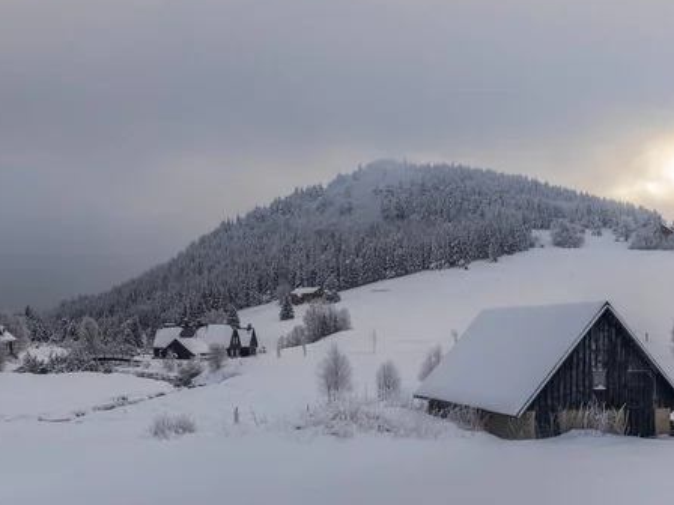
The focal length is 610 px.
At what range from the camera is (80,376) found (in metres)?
61.8

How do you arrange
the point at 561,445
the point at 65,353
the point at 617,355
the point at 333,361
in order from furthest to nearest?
the point at 65,353
the point at 333,361
the point at 617,355
the point at 561,445

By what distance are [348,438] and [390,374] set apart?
26523mm

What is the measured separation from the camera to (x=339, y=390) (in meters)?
45.5

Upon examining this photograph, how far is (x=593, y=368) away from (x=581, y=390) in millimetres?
954

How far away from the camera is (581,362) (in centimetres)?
2288

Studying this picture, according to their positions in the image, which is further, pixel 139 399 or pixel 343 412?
pixel 139 399

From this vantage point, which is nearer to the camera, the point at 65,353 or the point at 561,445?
the point at 561,445

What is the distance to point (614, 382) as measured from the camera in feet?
76.7

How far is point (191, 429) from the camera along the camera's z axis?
2091cm

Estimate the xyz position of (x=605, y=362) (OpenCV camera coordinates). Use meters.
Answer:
(10.07, 4.15, 23.33)

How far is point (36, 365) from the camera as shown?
214 ft

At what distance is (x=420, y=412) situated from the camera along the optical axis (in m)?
26.0

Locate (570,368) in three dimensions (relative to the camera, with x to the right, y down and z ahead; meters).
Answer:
(8.54, 4.26, 22.68)

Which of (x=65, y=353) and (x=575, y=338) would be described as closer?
(x=575, y=338)

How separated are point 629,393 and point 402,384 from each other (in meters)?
28.4

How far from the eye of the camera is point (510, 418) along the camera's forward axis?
2182cm

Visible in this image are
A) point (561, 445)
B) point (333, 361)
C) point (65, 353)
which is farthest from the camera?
point (65, 353)

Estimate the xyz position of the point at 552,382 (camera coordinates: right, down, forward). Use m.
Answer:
(7.77, 4.69, 22.33)

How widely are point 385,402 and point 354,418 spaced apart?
9.56 meters

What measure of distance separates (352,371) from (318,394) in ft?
34.2

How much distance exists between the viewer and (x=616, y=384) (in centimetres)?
2337

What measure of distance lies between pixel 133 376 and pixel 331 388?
3409cm
